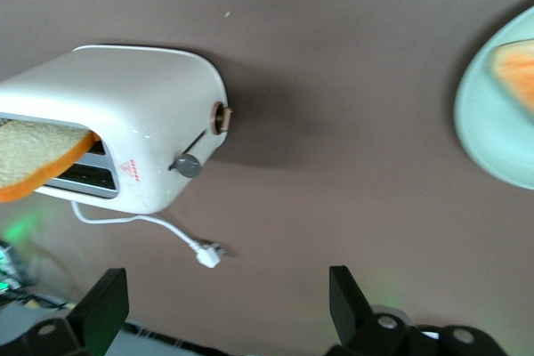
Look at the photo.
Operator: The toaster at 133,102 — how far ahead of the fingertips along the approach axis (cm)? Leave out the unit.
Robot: 15.3
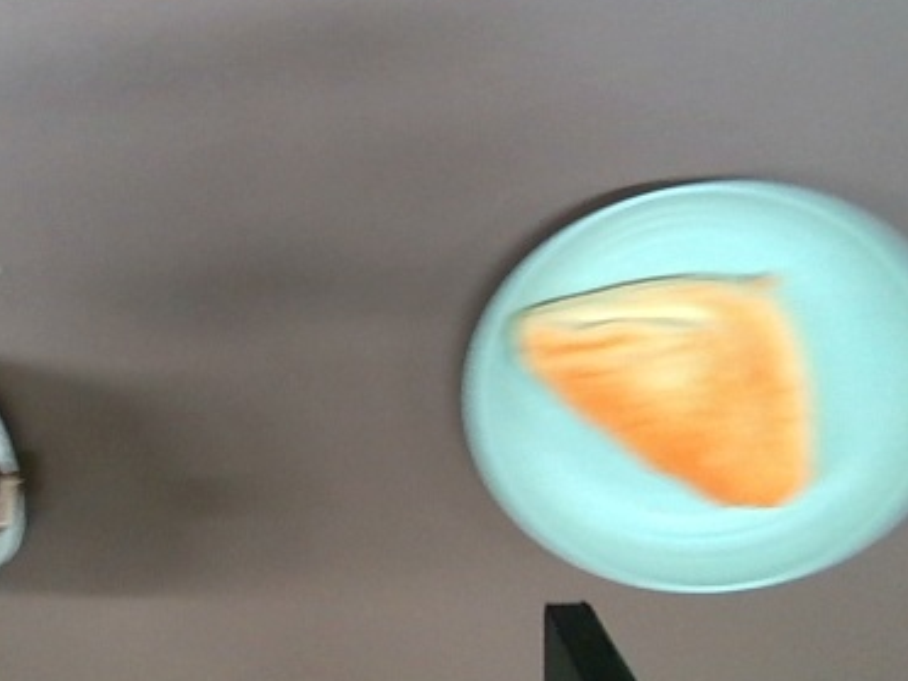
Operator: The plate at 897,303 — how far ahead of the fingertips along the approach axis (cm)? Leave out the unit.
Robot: 24.3
